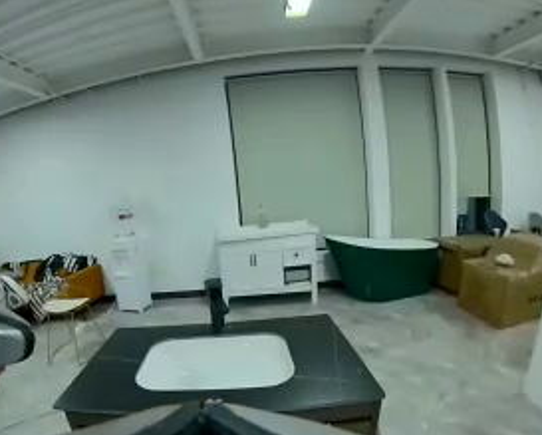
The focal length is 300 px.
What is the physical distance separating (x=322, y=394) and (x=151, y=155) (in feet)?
10.953

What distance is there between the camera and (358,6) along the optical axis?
279.3cm

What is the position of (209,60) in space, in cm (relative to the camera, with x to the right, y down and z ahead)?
(-62.1, -175.9, 316.3)

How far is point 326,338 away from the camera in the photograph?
3.016ft

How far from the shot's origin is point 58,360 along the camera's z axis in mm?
1964

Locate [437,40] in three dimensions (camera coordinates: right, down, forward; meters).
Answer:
(2.049, -2.111, 3.322)

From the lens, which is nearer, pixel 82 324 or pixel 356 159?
pixel 82 324

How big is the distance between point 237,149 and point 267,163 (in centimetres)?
38.9

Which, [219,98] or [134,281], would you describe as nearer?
[134,281]

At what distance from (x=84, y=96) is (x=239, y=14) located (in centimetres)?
213.3

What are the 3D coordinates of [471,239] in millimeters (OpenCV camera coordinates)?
(2363, 201, 3367)

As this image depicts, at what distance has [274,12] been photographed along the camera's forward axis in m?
2.778

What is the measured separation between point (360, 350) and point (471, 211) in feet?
9.537

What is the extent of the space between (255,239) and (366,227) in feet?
5.097

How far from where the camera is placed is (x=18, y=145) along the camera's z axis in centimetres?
318.2

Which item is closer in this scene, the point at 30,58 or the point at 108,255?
the point at 30,58

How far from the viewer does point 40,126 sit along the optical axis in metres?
3.203

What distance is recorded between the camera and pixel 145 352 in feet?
2.821

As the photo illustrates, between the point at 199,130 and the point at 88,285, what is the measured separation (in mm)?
2311

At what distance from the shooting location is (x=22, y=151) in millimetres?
3196

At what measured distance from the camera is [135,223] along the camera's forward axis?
3269mm
